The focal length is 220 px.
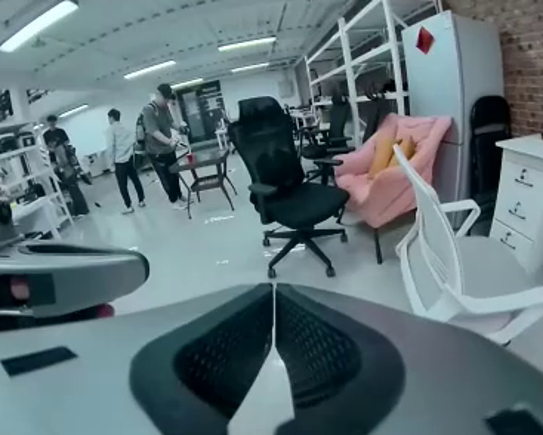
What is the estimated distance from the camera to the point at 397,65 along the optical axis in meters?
1.362

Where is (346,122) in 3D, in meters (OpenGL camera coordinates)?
(0.969, 1.197, -2.585)

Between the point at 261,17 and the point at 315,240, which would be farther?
the point at 261,17

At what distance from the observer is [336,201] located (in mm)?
1332

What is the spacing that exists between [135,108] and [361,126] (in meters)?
4.896

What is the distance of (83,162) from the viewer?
4.442m

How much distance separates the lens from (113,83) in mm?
4007

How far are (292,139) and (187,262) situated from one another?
131.1 cm

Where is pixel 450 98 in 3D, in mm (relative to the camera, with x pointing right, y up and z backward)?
(1137, 704, -1042)

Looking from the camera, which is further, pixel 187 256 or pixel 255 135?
pixel 187 256

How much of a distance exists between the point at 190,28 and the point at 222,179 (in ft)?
10.169

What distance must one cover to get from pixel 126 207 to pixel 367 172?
354.8cm

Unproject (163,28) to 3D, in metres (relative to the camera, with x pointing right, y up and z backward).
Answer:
(-1.866, 3.058, -2.714)

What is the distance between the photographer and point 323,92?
4293mm

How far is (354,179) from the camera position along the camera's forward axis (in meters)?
1.572

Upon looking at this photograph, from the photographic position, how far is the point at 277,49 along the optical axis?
13.716ft

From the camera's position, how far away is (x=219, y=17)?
2.835 metres

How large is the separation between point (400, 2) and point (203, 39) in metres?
4.018

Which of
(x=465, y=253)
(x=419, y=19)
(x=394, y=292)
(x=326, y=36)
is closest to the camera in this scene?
(x=465, y=253)

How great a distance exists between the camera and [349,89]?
226.4 cm

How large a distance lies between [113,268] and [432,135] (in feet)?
5.280

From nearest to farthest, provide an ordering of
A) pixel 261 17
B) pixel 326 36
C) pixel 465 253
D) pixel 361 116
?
pixel 465 253 < pixel 361 116 < pixel 261 17 < pixel 326 36
